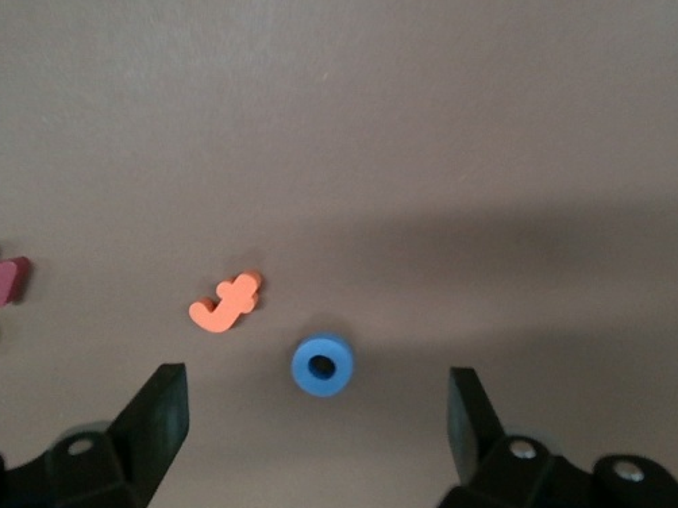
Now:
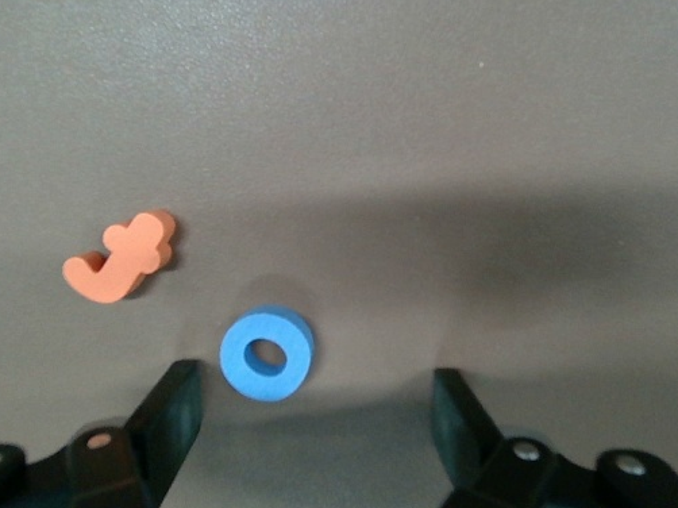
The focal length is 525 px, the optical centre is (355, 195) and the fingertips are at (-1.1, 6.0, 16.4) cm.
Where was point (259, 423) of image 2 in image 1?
[317, 412]
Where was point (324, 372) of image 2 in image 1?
[361, 375]
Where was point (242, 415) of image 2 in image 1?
[305, 407]
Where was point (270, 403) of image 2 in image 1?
[325, 397]
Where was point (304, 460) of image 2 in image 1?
[347, 437]
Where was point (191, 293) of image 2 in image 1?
[272, 325]
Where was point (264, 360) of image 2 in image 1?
[321, 369]
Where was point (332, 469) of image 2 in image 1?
[367, 441]
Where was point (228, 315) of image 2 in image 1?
[297, 338]
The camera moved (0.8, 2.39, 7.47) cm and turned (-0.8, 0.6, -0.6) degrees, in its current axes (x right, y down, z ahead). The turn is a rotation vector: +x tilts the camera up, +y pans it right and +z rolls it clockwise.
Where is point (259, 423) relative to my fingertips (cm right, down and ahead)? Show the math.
Same point in image 1: (317, 412)
Lens distortion: small
Corrected for the turn = (317, 412) rotated by (0.8, -0.6, 0.6) degrees = (309, 403)
Disparity in x = 309 − 259 = 50 px
Pixels from centre = 309 − 355 = -46 px
Depth = (focal length × move right − pixels from centre × move ahead) ÷ disparity = (525 × 0.8 − (-46) × 7.47) ÷ 50 = (420 − (-343.62)) ÷ 50 = 763.62 ÷ 50 = 15.3 cm
Right of the camera = (x − centre x) × depth ÷ focal length = (259 − 355) × 15.3 ÷ 525 = -2.8 cm
Down from the camera = (y − centre y) × depth ÷ focal length = (423 − 195) × 15.3 ÷ 525 = 6.6 cm
Offset = (right, down, depth) − fingertips = (-2.8, 6.6, 15.3) − (-1.1, 6.0, 16.4) = (-1.7, 0.6, -1.1) cm
Is that point where the fingertips would close? yes
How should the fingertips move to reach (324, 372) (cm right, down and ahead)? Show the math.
Same point in image 1: (361, 375)
Lens distortion: small
Corrected for the turn = (361, 375) rotated by (0.8, -0.6, 0.6) degrees = (354, 367)
Disparity in x = 354 − 324 = 30 px
Pixels from centre = 354 − 355 = -1 px
Depth = (focal length × move right − pixels from centre × move ahead) ÷ disparity = (525 × 0.8 − (-1) × 7.47) ÷ 30 = (420 − (-7.47)) ÷ 30 = 427.47 ÷ 30 = 14.2 cm
Right of the camera = (x − centre x) × depth ÷ focal length = (324 − 355) × 14.2 ÷ 525 = -0.8 cm
Down from the camera = (y − centre y) × depth ÷ focal length = (372 − 195) × 14.2 ÷ 525 = 4.8 cm
Offset = (right, down, depth) − fingertips = (-0.8, 4.8, 14.2) − (-1.1, 6.0, 16.4) = (0.3, -1.2, -2.2) cm
Is that point where the fingertips would close? maybe
